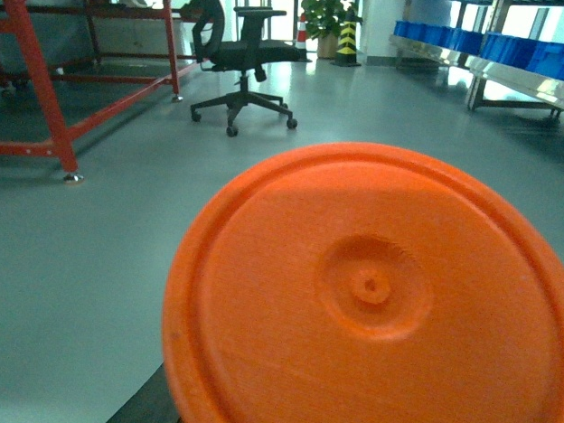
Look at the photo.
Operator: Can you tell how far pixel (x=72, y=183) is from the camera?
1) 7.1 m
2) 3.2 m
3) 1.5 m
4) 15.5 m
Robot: 3
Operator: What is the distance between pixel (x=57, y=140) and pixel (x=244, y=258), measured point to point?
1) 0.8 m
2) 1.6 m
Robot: 2
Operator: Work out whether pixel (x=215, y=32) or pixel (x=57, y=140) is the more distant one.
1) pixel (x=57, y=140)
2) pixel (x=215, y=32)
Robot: 2
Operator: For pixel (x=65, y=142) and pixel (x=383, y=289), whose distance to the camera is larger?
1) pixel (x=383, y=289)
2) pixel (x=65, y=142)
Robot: 2
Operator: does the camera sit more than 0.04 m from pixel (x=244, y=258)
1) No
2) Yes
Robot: 2
